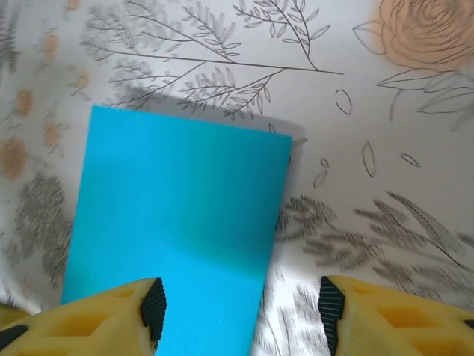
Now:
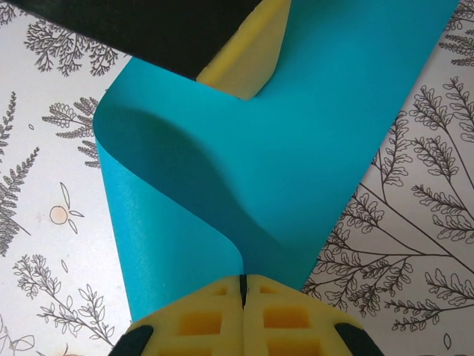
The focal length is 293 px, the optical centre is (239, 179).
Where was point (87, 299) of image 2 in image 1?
out of view
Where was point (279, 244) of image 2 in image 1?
out of view
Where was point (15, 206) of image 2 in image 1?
out of view
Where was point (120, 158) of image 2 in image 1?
out of view
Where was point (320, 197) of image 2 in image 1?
out of view
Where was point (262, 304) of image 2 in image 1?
on the gripper
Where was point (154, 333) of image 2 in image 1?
on the gripper
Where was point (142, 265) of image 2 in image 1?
out of view
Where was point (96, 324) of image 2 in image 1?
out of view
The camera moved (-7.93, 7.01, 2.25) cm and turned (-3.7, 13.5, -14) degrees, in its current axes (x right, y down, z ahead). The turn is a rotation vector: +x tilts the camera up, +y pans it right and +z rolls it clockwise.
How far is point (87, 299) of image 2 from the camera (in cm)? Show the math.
Same point in image 1: out of view, so can't triangulate
Estimated depth ≈ 11.9 cm
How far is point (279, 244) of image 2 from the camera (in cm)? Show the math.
Same point in image 1: out of view, so can't triangulate
Estimated depth ≈ 10.4 cm
